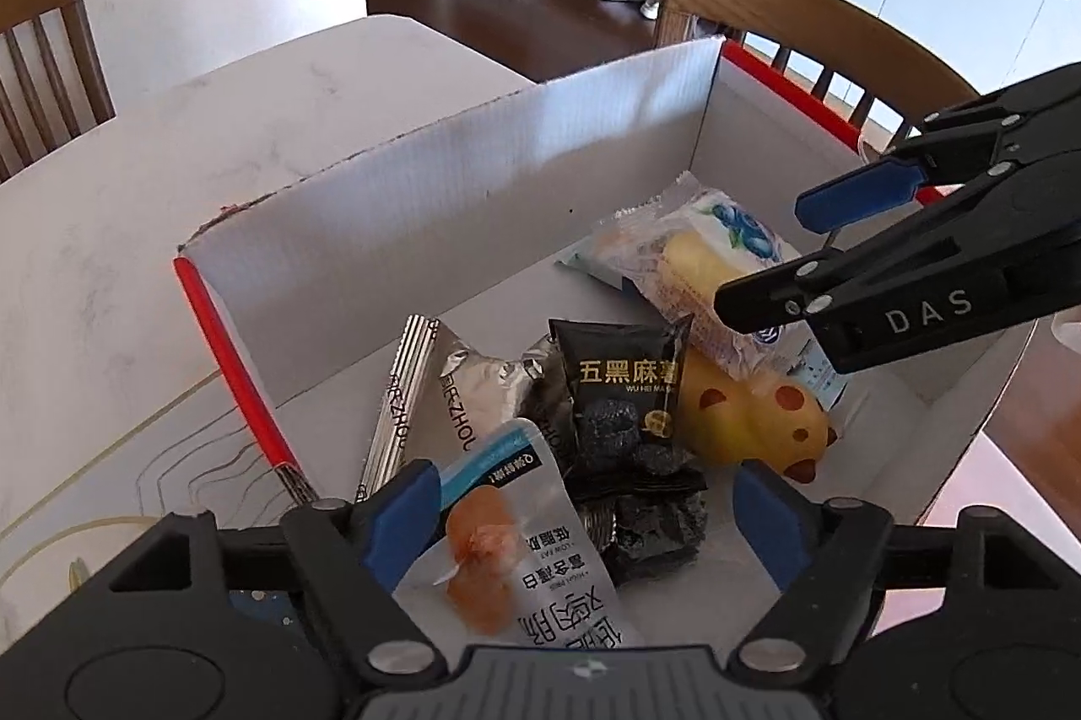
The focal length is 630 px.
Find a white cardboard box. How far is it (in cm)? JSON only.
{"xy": [451, 220], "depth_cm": 27.1}
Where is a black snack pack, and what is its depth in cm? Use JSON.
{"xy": [624, 372], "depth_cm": 22.5}
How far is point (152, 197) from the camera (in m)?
0.339
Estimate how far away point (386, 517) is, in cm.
10.8
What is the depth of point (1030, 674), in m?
0.047
